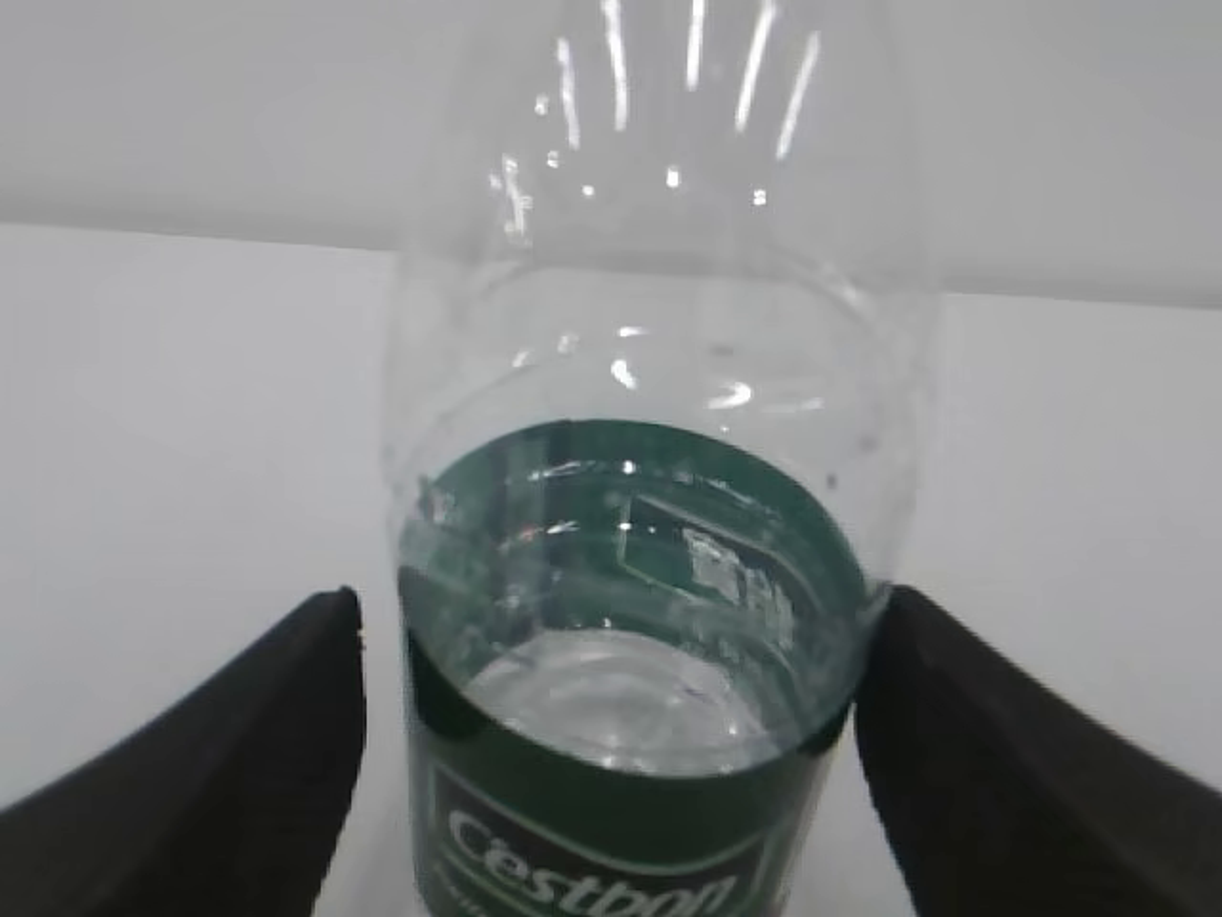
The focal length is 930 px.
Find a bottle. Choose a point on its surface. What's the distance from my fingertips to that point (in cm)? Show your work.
Where the fingertips would meet: pixel (606, 620), depth ≈ 12.1 cm
Bottle: pixel (663, 310), depth ≈ 34.4 cm
Forward = object depth - fingertip depth = 34.4 - 12.1 = 22.3 cm
Right of the fingertips ≈ 1.9 cm
Down from the fingertips ≈ -6.7 cm
Straight-line distance = √(forward² + right² + down²) = √(22.3² + 1.9² + (-6.7)²) = 23.4 cm
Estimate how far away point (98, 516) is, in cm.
23.6
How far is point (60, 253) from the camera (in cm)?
35.4
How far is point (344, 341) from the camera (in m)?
0.31
